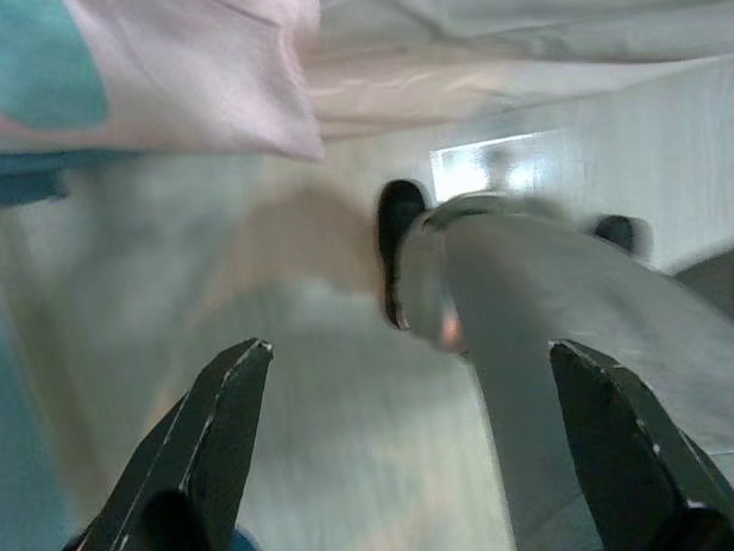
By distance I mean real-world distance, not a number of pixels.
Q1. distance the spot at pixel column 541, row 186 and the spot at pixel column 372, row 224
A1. Straight line: 23.0cm.

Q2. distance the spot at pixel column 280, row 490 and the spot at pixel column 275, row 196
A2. Straight line: 40.5cm.

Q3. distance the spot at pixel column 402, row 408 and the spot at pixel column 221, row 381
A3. Straight line: 61.7cm.

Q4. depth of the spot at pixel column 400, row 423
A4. The camera is 67.7cm from the spot at pixel column 400, row 423.

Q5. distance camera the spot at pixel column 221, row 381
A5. Roughly 8.5cm from the viewpoint.

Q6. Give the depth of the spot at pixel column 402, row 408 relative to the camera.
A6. The camera is 67.4cm from the spot at pixel column 402, row 408.

